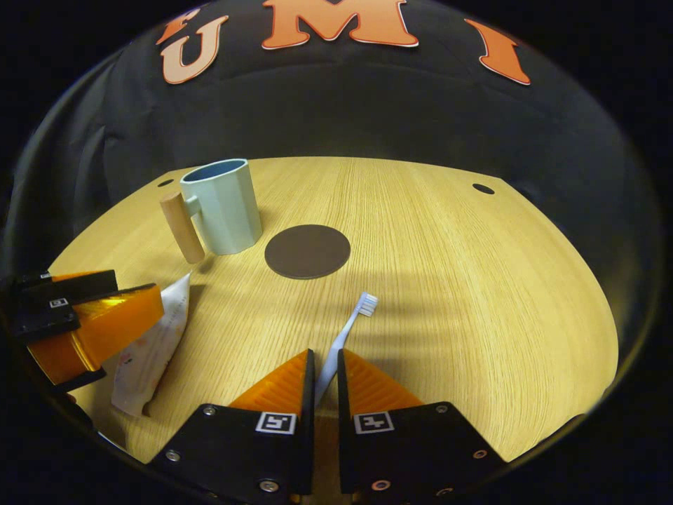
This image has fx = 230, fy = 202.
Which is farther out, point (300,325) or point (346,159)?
point (346,159)
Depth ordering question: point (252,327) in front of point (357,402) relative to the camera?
No.
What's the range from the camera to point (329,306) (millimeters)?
178
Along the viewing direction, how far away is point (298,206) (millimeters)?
316
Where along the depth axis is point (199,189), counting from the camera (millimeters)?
170
